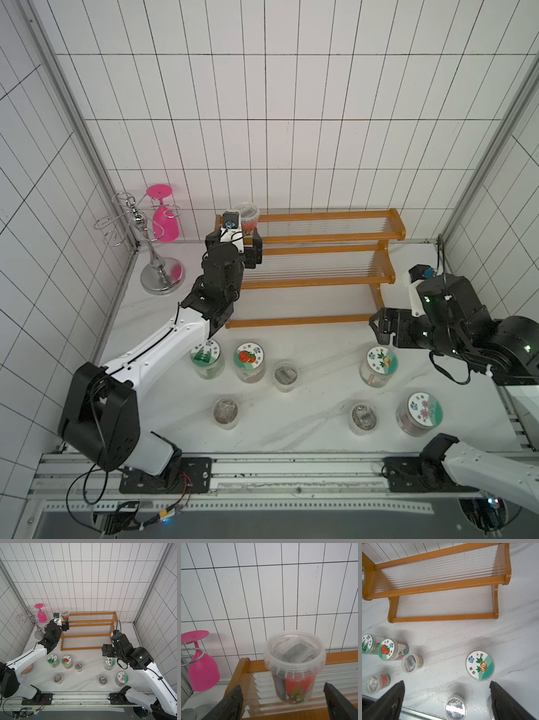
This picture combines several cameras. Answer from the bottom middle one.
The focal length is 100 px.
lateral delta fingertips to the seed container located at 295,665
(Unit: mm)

right: 12

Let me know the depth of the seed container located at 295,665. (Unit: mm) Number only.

89

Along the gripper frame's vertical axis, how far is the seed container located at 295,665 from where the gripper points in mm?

up: 23

